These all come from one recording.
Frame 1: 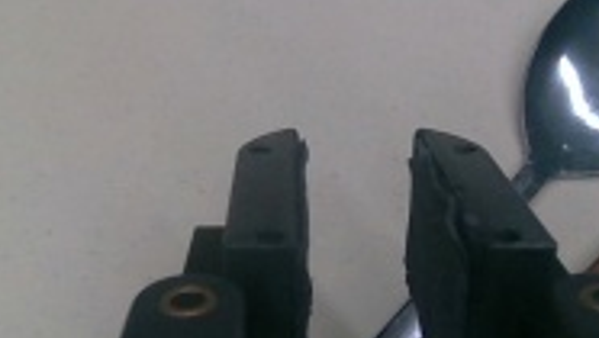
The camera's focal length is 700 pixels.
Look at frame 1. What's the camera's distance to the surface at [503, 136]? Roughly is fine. 15 centimeters
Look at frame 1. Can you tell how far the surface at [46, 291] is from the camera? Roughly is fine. 13 centimeters
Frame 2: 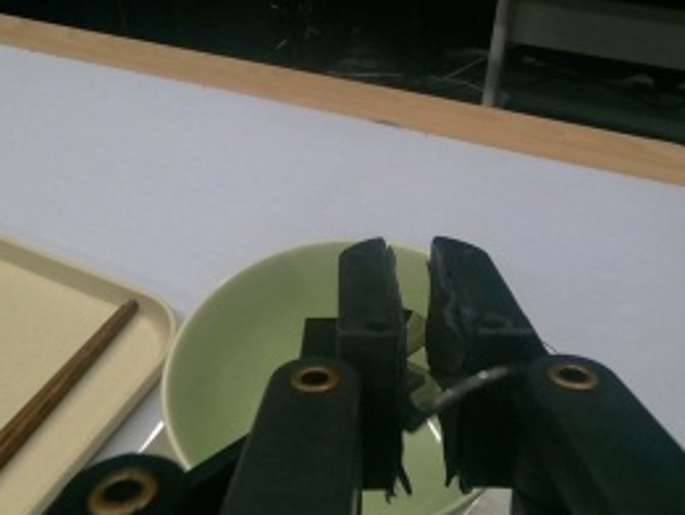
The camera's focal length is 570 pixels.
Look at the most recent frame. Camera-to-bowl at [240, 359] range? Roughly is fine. 23 centimeters
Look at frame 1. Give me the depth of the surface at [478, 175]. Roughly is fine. 9 centimeters
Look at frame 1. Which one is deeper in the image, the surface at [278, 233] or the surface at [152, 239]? The surface at [152, 239]
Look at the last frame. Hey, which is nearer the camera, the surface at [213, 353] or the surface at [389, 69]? The surface at [213, 353]
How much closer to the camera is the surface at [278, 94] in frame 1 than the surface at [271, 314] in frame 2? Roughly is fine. 8 centimeters
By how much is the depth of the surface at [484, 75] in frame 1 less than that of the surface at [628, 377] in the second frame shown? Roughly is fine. 11 centimeters
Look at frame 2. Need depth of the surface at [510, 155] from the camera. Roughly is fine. 41 centimeters
